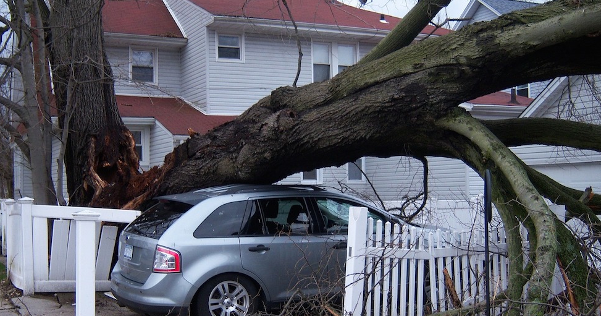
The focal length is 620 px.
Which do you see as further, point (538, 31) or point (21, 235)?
point (21, 235)

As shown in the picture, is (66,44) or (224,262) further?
(66,44)

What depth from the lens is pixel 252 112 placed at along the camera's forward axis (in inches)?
313

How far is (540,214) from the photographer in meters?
4.87

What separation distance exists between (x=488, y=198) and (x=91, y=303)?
10.6ft

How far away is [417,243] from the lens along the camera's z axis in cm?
583

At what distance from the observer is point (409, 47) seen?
6822mm

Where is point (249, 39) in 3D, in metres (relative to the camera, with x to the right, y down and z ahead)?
(-1.57, -3.65, 19.12)

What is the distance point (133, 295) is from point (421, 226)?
3.39 metres

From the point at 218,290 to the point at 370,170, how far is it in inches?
611

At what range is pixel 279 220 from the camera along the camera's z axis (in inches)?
282

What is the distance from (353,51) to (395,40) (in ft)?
39.1

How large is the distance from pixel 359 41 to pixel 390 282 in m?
15.1

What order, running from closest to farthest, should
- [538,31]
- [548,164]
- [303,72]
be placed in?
1. [538,31]
2. [548,164]
3. [303,72]

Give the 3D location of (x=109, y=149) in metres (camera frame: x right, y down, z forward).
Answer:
(-2.79, -0.13, 8.97)

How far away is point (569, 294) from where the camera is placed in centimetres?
445

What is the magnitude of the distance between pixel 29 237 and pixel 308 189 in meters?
3.79

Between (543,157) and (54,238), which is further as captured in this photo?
(543,157)

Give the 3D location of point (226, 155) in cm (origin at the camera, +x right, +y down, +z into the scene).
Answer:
(-98, -3, 811)

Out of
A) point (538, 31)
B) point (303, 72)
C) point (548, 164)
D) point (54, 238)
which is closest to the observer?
point (538, 31)

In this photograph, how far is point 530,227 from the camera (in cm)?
539

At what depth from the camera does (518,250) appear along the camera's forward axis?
5.38 metres

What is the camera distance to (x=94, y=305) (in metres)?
4.96
